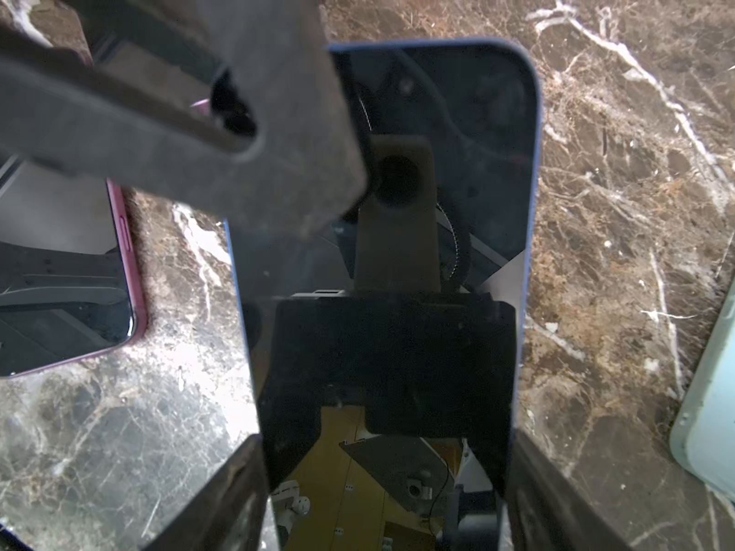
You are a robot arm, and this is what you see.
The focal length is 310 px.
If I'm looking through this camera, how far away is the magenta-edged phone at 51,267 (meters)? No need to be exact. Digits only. 0.16
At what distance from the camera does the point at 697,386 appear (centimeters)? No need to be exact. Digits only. 16
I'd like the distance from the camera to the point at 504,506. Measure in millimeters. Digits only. 89
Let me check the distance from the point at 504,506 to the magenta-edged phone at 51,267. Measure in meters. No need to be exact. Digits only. 0.21
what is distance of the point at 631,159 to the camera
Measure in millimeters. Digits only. 176
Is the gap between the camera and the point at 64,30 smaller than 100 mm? No.
